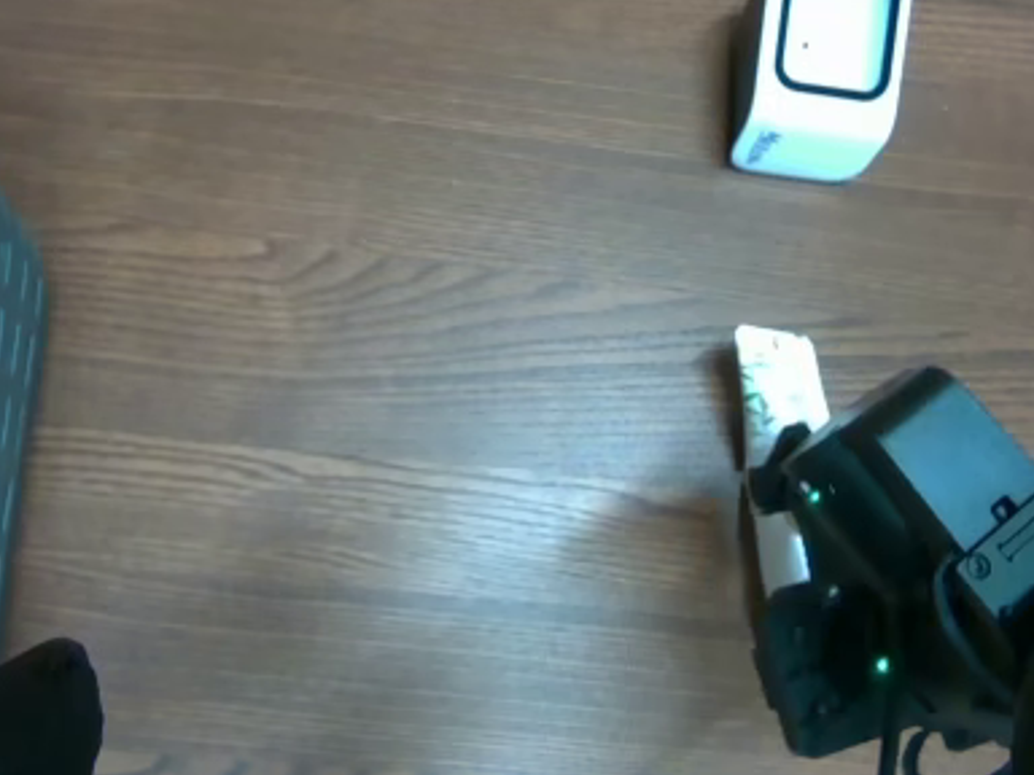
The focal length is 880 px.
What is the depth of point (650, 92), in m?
0.573
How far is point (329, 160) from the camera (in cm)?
53.3
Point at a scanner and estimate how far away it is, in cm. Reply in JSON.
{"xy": [833, 52], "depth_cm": 51.3}
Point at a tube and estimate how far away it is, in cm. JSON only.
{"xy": [782, 394], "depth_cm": 50.7}
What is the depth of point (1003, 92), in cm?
61.0
